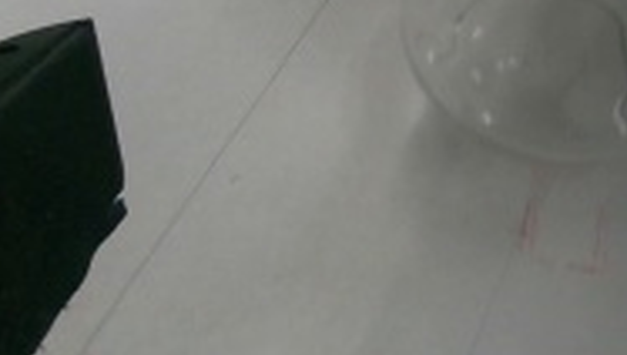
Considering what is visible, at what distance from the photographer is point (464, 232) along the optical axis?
213mm

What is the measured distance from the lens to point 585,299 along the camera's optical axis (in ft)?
0.663

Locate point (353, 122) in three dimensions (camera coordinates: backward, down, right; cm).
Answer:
(-23.2, -1.8, 1.4)

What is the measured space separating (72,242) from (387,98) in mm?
163

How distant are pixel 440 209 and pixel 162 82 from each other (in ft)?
0.320

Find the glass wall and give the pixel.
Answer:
(548, 31)

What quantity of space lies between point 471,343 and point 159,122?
115 millimetres

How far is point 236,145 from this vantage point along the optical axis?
0.753ft

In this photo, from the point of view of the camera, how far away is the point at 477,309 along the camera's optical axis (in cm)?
20.3

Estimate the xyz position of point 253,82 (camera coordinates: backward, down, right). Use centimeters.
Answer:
(-24.0, -3.1, -1.8)

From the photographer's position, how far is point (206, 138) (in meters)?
0.231

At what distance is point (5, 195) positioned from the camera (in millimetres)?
73

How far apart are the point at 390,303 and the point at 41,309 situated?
13.6 cm

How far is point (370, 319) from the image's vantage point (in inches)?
7.99

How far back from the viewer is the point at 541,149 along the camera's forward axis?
0.218m
